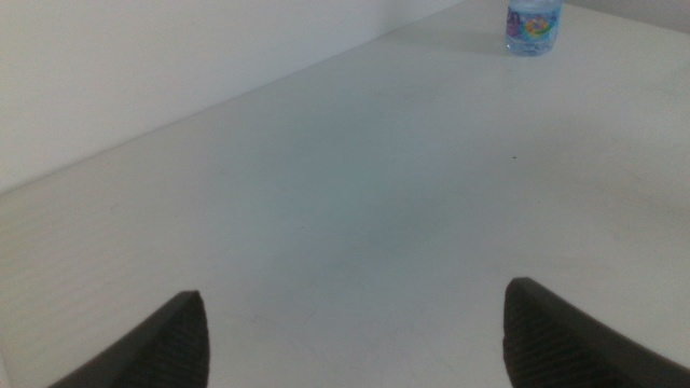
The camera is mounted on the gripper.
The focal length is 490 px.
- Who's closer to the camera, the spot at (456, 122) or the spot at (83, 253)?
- The spot at (83, 253)
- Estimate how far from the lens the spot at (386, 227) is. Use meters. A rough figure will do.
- 0.46 m
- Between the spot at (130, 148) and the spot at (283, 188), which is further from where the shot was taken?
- The spot at (130, 148)
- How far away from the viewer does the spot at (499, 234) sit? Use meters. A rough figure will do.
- 0.43 m
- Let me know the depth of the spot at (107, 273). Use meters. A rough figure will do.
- 0.47 m
